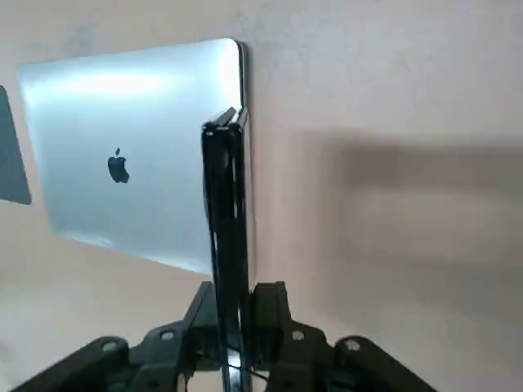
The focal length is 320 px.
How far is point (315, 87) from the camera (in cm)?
22.9
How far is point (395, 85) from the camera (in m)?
0.207
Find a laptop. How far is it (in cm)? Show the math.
Location: (115, 120)
Opposite edges: (129, 51), (155, 260)
Size in the image = √((155 − 129)² + (260 − 51)²) = 211 px
True size ≈ 21.0 cm
Distance = focal length × true size ÷ size in the image = 320 × 21.0 ÷ 211 = 31.8 cm
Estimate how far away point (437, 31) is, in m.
0.189
